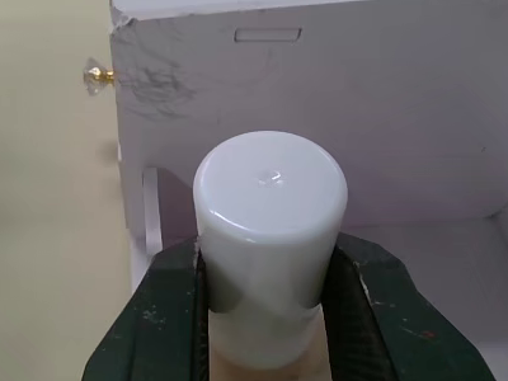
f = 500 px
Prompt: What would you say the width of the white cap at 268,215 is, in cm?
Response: about 2.2 centimetres

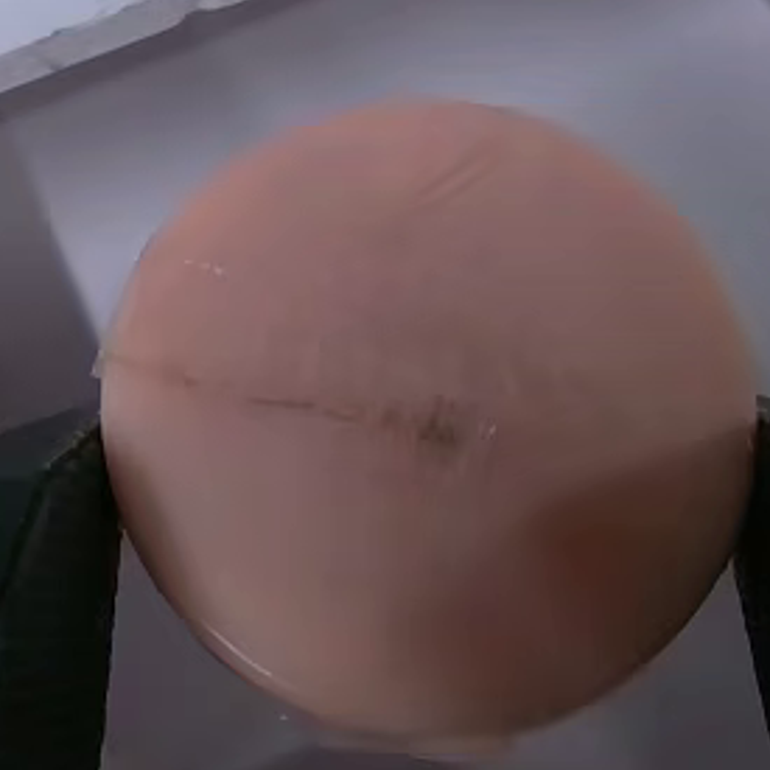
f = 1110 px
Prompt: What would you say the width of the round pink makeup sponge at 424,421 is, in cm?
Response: about 5.6 centimetres

